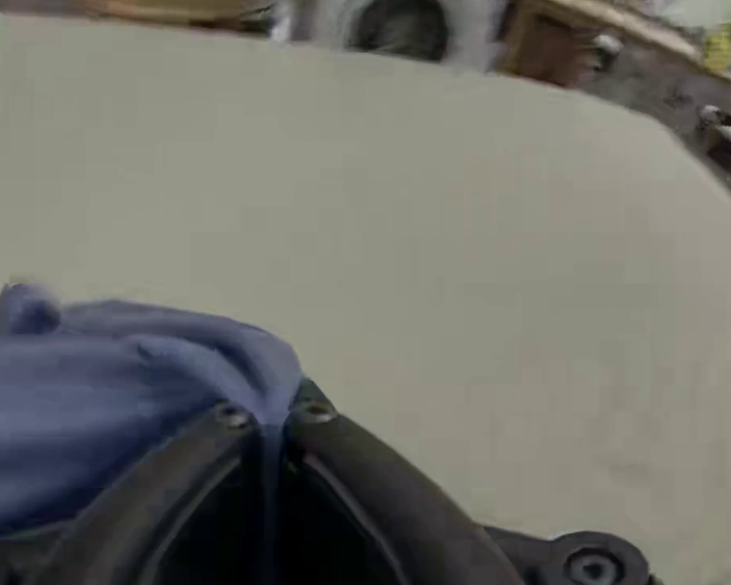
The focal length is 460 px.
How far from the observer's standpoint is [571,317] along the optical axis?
462 mm

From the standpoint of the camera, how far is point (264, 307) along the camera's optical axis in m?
0.360

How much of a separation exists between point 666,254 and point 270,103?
0.635 m

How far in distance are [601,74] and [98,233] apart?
469.2cm

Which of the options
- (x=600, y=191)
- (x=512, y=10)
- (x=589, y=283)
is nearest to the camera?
(x=589, y=283)

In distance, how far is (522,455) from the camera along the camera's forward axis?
1.120 ft

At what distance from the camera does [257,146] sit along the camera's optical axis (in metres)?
0.505

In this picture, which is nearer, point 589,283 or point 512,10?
point 589,283

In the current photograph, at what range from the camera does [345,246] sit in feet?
1.430

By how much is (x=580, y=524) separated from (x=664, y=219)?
589 millimetres

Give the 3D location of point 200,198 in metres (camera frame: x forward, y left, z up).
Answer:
(0.417, 0.160, 0.089)

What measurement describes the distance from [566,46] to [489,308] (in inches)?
73.93

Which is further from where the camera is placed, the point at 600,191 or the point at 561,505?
the point at 600,191

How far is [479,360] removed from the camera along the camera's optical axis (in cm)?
39.2

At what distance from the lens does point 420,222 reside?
1.626 feet

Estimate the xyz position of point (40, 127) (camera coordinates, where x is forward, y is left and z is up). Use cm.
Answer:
(40.5, 37.1, 17.7)

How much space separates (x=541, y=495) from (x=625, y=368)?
0.187 m

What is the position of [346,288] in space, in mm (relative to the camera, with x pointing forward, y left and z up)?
(401, 16, 3)

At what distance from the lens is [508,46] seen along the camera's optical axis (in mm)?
1390

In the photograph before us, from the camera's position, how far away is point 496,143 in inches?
27.16

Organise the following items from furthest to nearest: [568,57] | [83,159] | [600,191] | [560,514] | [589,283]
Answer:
[568,57] > [600,191] > [589,283] > [83,159] > [560,514]

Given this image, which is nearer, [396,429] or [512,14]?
[396,429]

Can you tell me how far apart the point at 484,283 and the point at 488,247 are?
2.38 inches
